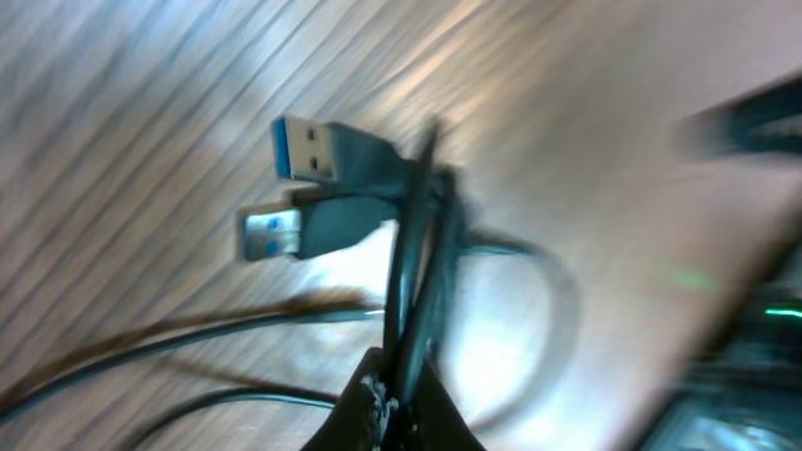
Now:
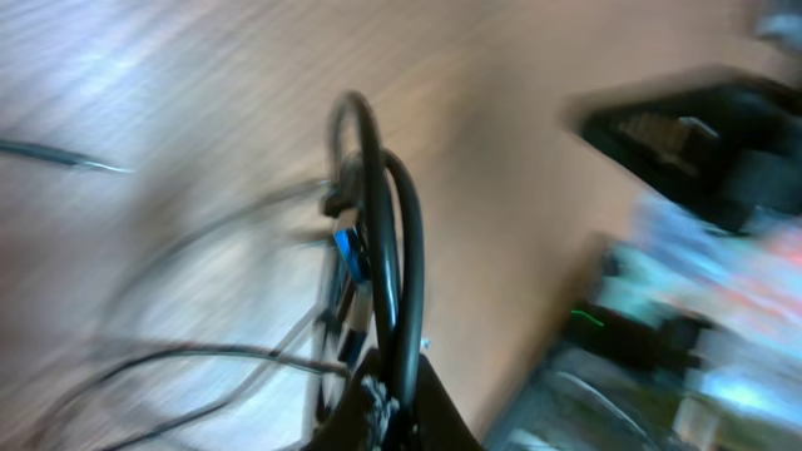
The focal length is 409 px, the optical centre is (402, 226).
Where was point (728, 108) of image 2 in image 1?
moved
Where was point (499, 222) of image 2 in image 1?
[665, 193]
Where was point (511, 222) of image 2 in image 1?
[685, 189]
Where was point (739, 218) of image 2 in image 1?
moved
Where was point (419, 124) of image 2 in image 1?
[537, 52]
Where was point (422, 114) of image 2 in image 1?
[543, 33]
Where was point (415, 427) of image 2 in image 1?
on the gripper
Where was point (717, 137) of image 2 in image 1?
moved
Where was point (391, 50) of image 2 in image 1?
out of view
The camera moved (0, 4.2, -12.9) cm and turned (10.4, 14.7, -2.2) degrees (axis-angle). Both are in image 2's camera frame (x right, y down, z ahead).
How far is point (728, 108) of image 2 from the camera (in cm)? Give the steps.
Same point in image 1: it moved, so can't triangulate
Depth ≈ 20.1 cm
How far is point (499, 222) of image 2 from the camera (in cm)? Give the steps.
Same point in image 1: (665, 193)
Lens distortion: small
Without the rotation = (665, 193) rotated by (-10.4, -14.7, 2.2) degrees = (535, 274)
Shift in y = 274 - 222 = 52 px
Pixels from centre = 274 - 226 = 48 px
Depth = (focal length · move down - pixels from centre · move ahead) / shift = (409 · 4.2 - 48 · (-12.9)) / 52 = (1717.8 - (-619.2)) / 52 = 2337 / 52 = 44.9 cm
